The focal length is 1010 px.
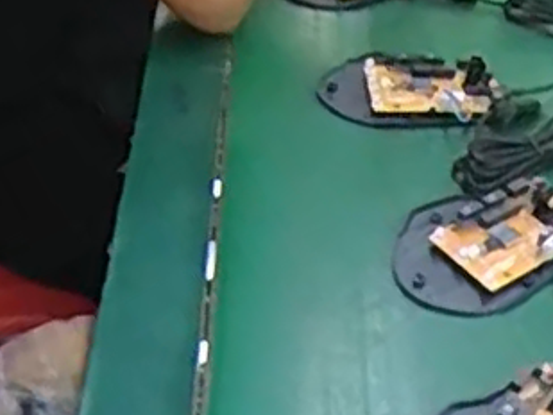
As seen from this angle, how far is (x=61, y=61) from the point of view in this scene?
90.4 cm

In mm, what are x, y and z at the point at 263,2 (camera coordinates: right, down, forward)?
(-8, -137, 673)

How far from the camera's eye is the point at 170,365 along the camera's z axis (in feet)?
1.48

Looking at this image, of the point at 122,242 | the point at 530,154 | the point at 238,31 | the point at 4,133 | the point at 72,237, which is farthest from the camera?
the point at 72,237

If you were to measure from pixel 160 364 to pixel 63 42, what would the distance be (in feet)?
1.58

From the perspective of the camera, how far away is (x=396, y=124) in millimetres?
591

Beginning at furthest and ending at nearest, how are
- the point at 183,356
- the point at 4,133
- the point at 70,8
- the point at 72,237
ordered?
the point at 72,237, the point at 4,133, the point at 70,8, the point at 183,356

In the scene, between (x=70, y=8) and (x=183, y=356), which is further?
(x=70, y=8)

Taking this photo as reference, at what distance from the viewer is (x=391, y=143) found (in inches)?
23.04

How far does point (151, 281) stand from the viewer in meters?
0.48

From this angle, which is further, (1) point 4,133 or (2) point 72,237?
(2) point 72,237

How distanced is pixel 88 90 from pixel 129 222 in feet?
1.68

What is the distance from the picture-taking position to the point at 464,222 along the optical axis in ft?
1.69

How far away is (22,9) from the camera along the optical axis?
74.1cm

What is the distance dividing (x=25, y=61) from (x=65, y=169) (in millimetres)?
295

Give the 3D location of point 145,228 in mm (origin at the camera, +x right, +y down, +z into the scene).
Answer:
(-66, 10, 508)

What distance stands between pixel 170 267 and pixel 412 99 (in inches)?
7.68

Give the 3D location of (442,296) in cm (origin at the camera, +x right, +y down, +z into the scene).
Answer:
(8.1, 4.3, 49.8)

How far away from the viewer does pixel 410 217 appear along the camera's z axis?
1.754 ft

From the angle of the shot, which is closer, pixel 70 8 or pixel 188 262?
pixel 188 262

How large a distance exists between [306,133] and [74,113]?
490mm

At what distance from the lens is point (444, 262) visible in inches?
20.15

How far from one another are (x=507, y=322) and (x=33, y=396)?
35.9 centimetres
